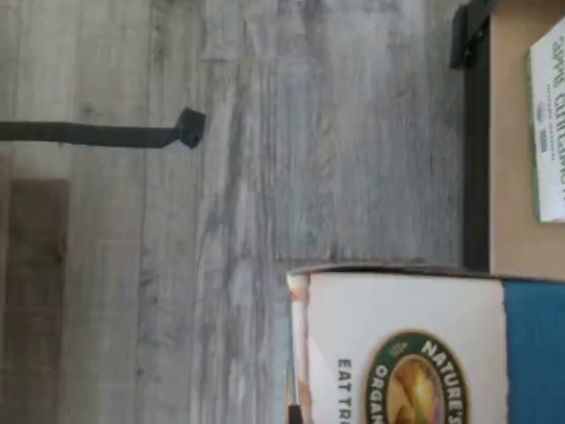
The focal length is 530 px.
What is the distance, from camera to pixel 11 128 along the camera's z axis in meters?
0.48

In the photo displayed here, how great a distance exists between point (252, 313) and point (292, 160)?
0.450 ft

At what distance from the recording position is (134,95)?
1.579 feet

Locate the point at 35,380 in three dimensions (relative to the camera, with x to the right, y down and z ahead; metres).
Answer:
(-0.218, 0.136, 0.460)

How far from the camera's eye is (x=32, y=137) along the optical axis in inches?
19.00

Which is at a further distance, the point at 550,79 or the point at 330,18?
the point at 330,18

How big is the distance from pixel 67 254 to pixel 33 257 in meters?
0.03

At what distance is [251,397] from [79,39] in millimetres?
354

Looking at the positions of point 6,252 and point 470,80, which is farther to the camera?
point 6,252

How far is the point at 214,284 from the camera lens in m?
0.46

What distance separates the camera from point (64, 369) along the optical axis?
18.09 inches

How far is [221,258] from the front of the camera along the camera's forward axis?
46.1 cm

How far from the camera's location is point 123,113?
480 mm

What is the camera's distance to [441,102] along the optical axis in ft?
1.53

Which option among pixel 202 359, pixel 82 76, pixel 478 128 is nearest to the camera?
pixel 478 128

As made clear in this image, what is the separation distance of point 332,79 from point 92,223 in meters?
0.25

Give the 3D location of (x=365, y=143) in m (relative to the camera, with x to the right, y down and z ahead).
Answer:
(0.066, -0.068, 0.466)

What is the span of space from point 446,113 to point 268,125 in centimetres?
15.5

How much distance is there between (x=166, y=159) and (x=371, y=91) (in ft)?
0.63

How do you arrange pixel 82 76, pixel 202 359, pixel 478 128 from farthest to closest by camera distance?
pixel 82 76, pixel 202 359, pixel 478 128

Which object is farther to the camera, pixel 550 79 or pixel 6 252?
pixel 6 252

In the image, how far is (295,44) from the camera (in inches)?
18.82

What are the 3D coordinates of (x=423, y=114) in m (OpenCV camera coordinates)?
(0.117, -0.094, 0.467)
